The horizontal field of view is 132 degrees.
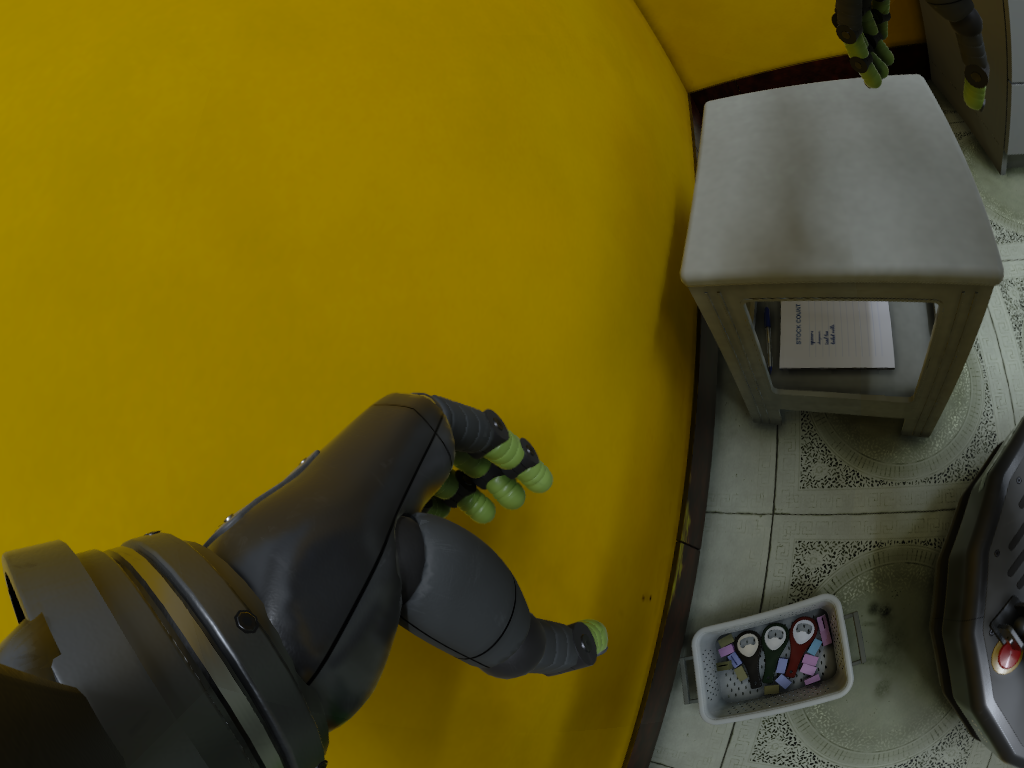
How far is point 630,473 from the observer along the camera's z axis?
0.533 m

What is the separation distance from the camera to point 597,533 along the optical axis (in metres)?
0.463

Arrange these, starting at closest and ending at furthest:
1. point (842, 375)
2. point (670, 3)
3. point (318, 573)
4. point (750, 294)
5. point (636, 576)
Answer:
1. point (318, 573)
2. point (750, 294)
3. point (636, 576)
4. point (842, 375)
5. point (670, 3)

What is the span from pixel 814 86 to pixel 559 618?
771 mm

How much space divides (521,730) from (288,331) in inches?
16.12

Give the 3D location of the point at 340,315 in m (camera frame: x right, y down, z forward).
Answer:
(-0.103, -0.041, 0.253)

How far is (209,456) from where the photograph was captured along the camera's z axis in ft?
0.610

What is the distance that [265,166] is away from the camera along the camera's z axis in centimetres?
21.3

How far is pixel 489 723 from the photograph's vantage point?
0.313 m

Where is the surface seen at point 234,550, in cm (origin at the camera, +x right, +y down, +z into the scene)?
(-5.1, 3.1, 6.7)

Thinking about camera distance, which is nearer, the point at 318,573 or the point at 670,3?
the point at 318,573

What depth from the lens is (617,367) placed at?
0.523 metres

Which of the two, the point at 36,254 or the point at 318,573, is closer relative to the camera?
the point at 318,573

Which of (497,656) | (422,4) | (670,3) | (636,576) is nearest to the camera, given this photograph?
(497,656)

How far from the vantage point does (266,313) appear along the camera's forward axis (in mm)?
216

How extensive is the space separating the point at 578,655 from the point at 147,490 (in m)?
0.202

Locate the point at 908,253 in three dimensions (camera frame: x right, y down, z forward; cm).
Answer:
(37.9, -12.5, 29.2)

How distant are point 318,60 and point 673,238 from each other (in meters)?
0.678

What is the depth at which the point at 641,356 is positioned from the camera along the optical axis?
1.908 feet

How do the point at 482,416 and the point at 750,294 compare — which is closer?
the point at 482,416

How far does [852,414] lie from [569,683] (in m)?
0.603

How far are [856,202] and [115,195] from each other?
609mm

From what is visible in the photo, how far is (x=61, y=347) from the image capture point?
5.04 inches
